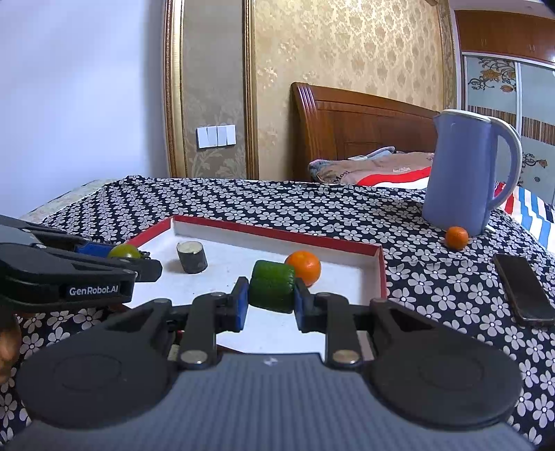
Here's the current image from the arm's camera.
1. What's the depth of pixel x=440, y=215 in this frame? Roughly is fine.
43 cm
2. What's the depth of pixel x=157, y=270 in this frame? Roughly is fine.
19 cm
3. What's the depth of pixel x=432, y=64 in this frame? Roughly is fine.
181 cm
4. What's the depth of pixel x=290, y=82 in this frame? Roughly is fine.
121 cm
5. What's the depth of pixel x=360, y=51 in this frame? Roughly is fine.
137 cm
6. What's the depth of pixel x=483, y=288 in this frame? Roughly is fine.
25 cm
